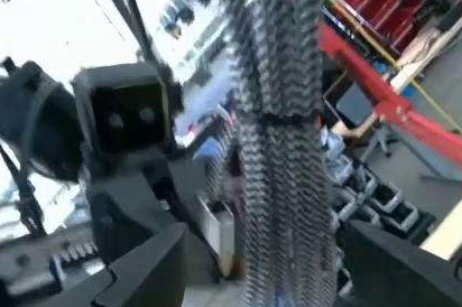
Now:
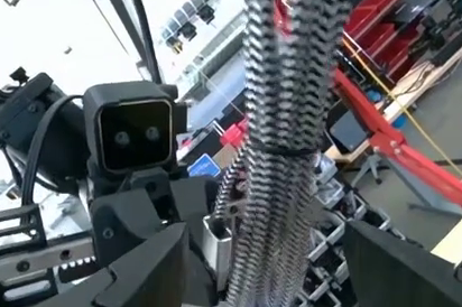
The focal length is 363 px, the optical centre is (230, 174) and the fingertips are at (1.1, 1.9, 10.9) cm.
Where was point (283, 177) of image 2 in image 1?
[277, 152]
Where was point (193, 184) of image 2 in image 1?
[192, 166]
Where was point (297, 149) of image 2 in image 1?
[287, 117]
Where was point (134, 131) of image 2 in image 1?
[127, 113]
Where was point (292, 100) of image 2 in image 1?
[271, 57]
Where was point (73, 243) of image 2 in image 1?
[73, 234]
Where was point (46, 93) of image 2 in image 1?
[35, 81]
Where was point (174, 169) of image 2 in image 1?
[173, 152]
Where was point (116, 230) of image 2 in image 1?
[114, 216]
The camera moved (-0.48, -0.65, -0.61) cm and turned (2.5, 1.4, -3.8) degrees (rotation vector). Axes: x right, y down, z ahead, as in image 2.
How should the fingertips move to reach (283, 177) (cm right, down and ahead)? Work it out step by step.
Match in image 1: (277, 152)
Lens distortion: small
Corrected for the turn = (277, 152) rotated by (-2.5, -1.4, 3.8) degrees = (269, 171)
Disparity in x = 269 − 283 = -14 px
Pixels from centre = 269 − 230 = 39 px
Depth = (focal length × move right − pixels from centre × move ahead) / disparity = (363 × (-0.48) − 39 × (-0.61)) / (-14) = (-174.24 − (-23.79)) / (-14) = -150.45 / (-14) = 10.7 cm
Right of the camera = (x − centre x) × depth / focal length = (283 − 230) × 10.7 / 363 = 1.6 cm
Down from the camera = (y − centre y) × depth / focal length = (177 − 174) × 10.7 / 363 = 0.1 cm
From the fingertips = (right, down, depth) − fingertips = (1.6, 0.1, 10.7) − (1.1, 1.9, 10.9) = (0.5, -1.8, -0.2) cm
If I closed now, would that point be between the fingertips? maybe
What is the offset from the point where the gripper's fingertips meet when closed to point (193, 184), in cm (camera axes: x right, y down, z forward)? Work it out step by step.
Match in image 1: (192, 166)
Lens distortion: small
Corrected for the turn = (192, 166) rotated by (-2.5, -1.4, 3.8) degrees = (183, 179)
Disparity in x = 183 − 193 = -10 px
Pixels from centre = 183 − 230 = -47 px
Depth = (focal length × move right − pixels from centre × move ahead) / disparity = (363 × (-0.48) − (-47) × (-0.61)) / (-10) = (-174.24 − 28.67) / (-10) = -202.91 / (-10) = 20.3 cm
Right of the camera = (x − centre x) × depth / focal length = (193 − 230) × 20.3 / 363 = -2.1 cm
Down from the camera = (y − centre y) × depth / focal length = (184 − 174) × 20.3 / 363 = 0.6 cm
From the fingertips = (right, down, depth) − fingertips = (-2.1, 0.6, 20.3) − (1.1, 1.9, 10.9) = (-3.2, -1.3, 9.4) cm
If I closed now, would that point be between the fingertips? no
